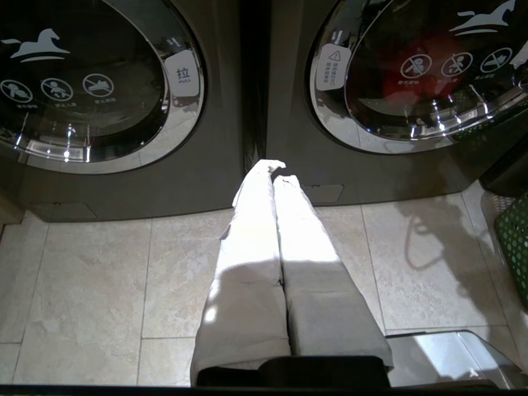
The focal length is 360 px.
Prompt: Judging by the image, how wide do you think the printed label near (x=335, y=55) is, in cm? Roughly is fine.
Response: About 6 cm.

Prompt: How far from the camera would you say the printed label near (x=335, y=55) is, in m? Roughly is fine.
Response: About 0.63 m.

